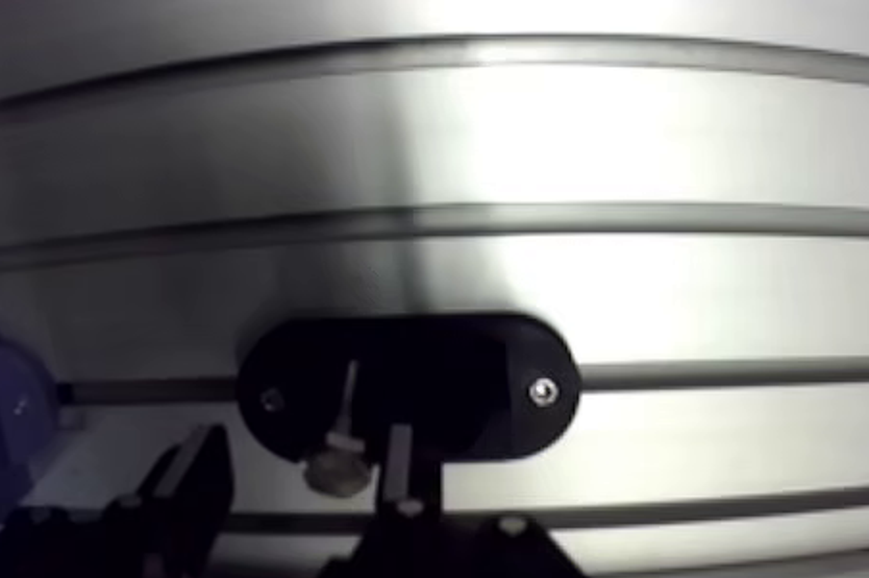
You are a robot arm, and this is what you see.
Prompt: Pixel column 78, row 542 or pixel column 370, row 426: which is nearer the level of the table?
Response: Pixel column 370, row 426.

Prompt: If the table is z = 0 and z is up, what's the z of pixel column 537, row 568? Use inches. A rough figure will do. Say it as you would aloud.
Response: Five inches.

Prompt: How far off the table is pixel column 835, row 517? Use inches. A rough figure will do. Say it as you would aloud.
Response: Zero inches.

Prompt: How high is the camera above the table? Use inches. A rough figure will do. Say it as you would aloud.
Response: Eight inches.

